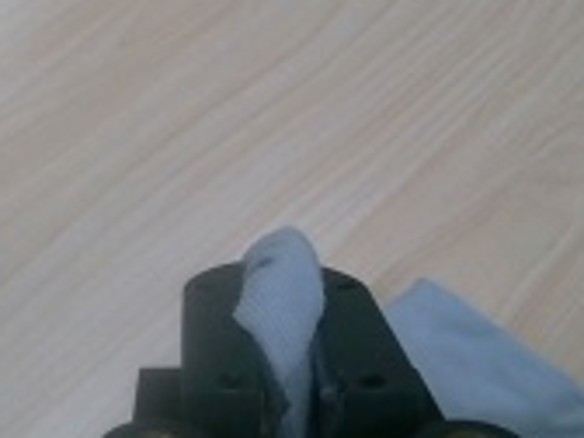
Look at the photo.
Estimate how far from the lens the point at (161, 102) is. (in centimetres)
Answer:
31.6 centimetres
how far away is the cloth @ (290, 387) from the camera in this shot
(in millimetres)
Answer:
90 millimetres
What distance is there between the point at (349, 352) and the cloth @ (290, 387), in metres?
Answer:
0.008 metres
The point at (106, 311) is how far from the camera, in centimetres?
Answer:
26.6 centimetres
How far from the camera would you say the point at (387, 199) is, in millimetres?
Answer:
311 millimetres
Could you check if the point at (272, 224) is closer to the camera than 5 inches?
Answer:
no
